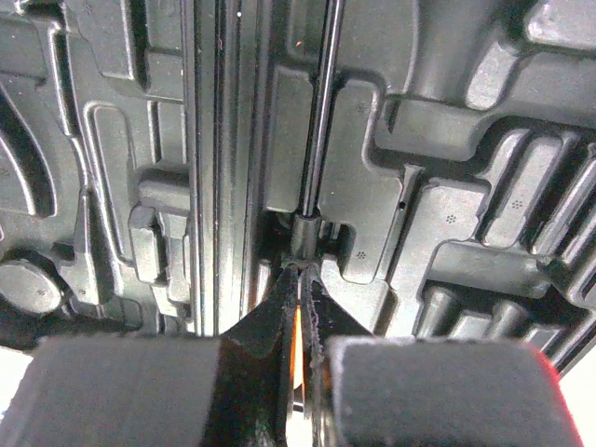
Tell me the distance from the viewpoint to point x=345, y=31.
10.2 cm

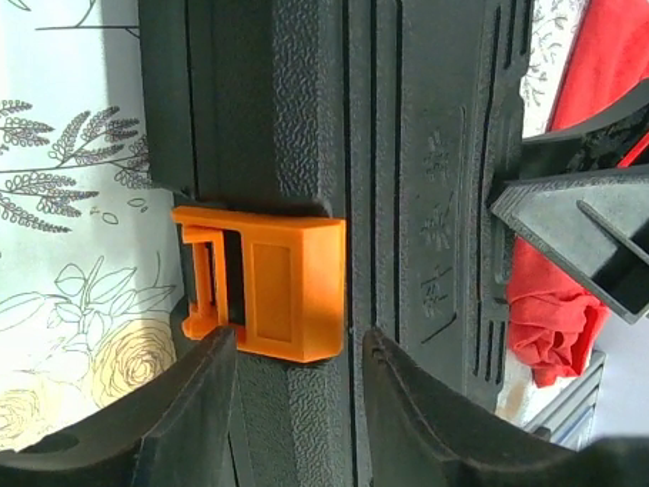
Tell me the distance from the viewpoint to point x=258, y=292.
14.6 cm

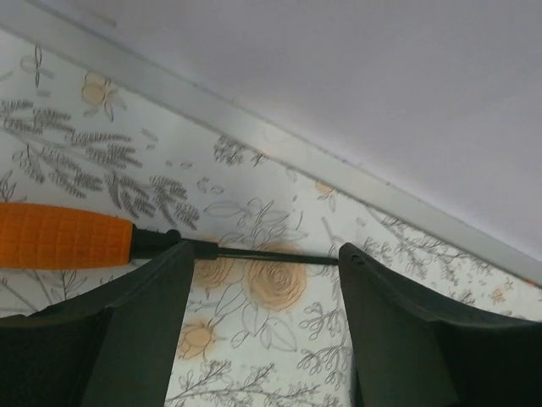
Tell me the distance from the viewpoint to point x=279, y=152.
20.8 cm

